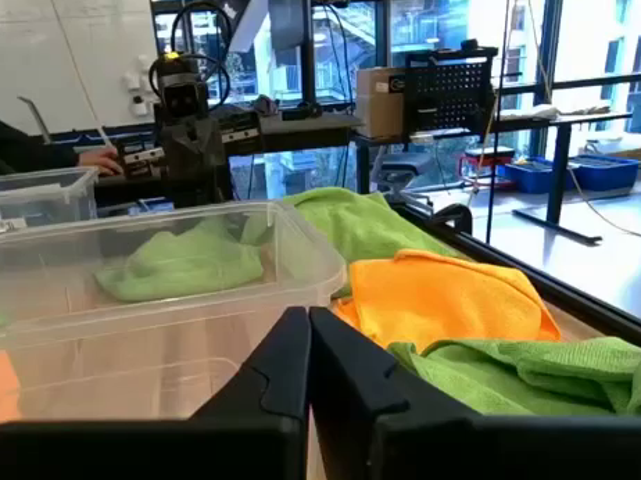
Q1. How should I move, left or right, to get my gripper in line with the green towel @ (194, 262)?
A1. Left

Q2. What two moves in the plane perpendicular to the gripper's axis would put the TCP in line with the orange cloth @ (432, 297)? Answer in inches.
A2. 5.7 inches to the right, 5.5 inches down

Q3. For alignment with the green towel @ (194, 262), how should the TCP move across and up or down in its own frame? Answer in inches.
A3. 3.0 inches to the left, 3.7 inches down

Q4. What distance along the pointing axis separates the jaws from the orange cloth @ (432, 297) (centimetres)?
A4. Roughly 29.1 centimetres

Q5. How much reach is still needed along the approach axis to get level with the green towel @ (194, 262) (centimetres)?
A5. Roughly 26.9 centimetres

